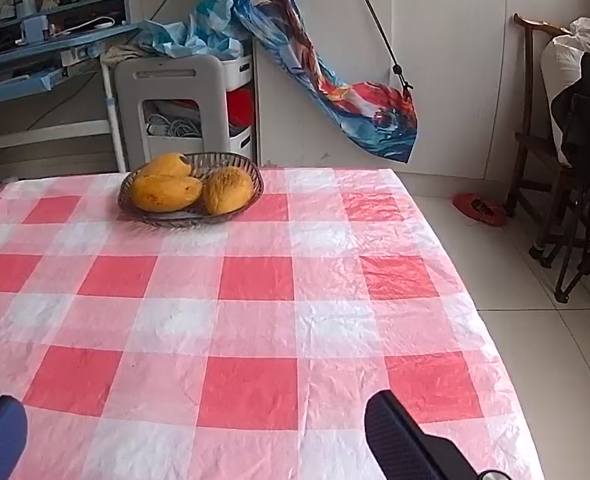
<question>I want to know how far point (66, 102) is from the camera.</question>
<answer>1284 mm</answer>
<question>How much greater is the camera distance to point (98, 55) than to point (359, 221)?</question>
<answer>601 mm</answer>
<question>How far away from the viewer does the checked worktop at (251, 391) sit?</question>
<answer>228 mm</answer>
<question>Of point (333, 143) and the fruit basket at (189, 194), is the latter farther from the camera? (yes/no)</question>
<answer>no</answer>
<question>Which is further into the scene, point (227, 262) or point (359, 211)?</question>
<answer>point (359, 211)</answer>
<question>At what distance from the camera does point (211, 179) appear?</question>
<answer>394 mm</answer>
